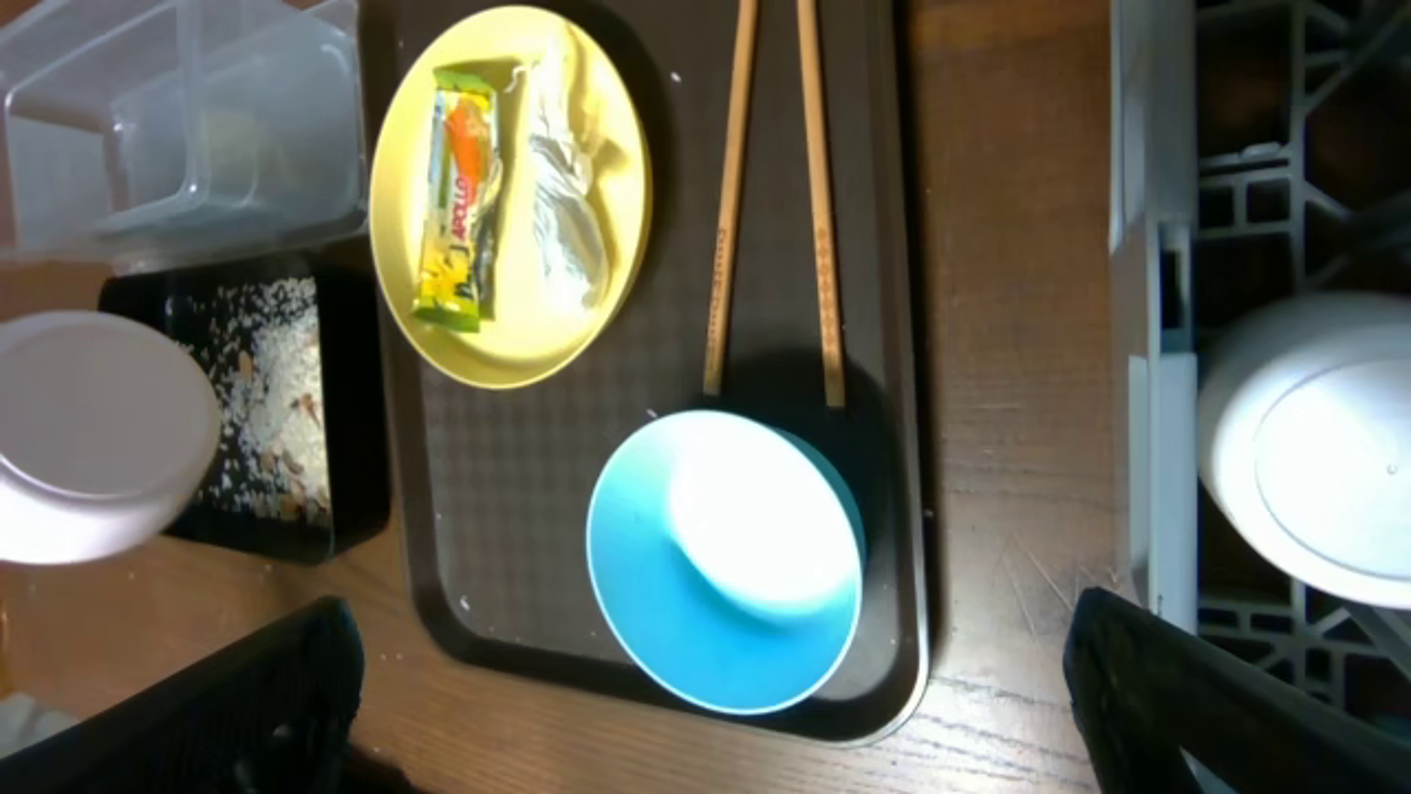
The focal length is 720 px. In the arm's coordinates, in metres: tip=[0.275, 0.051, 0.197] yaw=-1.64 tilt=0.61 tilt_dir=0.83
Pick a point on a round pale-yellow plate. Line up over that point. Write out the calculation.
Round pale-yellow plate: pixel (525, 342)
Where the gripper would land: (959, 453)
Gap right in the image ≈ -0.217 m
Gap up in the image ≈ 0.043 m
Image right, in the arm's axes = (cos(yaw), sin(yaw)) = (cos(-1.64), sin(-1.64)) = (-0.069, -0.998)
Image up, in the arm's axes = (-sin(yaw), cos(yaw)) = (0.998, -0.069)
Move = gap right × image right + gap up × image up = -0.217 × (-0.069, -0.998) + 0.043 × (0.998, -0.069) = (0.058, 0.214) m
Target = tip + move = (0.275, 0.051) + (0.058, 0.214) = (0.333, 0.265) m
Distance to move = √(0.058² + 0.214²) = 0.222 m
Lined up before moving (within 0.02 m)? 0.222 ≥ 0.02, so no
